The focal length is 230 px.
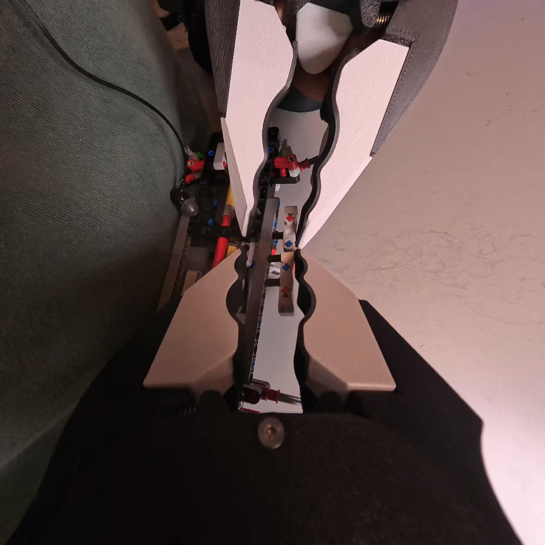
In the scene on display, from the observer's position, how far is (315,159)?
6.67 inches

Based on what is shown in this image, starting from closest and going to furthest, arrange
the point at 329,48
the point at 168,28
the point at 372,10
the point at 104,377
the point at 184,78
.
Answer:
the point at 104,377 → the point at 372,10 → the point at 329,48 → the point at 184,78 → the point at 168,28

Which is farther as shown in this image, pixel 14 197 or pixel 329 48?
pixel 329 48

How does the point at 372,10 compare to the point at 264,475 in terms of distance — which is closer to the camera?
the point at 264,475

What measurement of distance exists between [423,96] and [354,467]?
291 mm

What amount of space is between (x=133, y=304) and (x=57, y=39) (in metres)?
0.113

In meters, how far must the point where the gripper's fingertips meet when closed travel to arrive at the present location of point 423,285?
0.127

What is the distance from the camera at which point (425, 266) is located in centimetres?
18.5

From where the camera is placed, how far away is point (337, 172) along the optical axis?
11.6 centimetres

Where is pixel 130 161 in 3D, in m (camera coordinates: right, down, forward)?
(-0.074, -0.057, 0.119)

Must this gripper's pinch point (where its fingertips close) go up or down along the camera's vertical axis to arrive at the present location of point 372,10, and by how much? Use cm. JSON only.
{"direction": "up", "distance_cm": 8.6}

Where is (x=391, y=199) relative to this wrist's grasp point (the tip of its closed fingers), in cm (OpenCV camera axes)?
(10.4, -4.9, 4.6)

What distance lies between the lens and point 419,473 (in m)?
0.044

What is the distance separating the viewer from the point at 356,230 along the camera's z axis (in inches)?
7.78

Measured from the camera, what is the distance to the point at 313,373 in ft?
0.234

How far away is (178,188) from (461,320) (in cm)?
23.0

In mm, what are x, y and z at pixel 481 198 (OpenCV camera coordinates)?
(173, -62, 190)

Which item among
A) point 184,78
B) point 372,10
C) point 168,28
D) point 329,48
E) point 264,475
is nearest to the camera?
point 264,475

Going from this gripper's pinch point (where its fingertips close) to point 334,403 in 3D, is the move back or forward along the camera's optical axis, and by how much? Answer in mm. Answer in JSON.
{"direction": "back", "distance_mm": 94}

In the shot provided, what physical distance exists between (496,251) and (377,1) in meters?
0.187

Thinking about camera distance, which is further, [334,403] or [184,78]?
[184,78]

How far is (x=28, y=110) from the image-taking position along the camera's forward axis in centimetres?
7.6

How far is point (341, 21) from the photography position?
0.104 meters

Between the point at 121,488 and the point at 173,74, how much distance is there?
0.206m

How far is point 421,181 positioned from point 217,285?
7.91 inches

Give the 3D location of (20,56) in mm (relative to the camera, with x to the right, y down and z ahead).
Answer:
(-80, -68, 72)

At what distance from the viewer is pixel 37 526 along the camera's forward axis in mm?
41
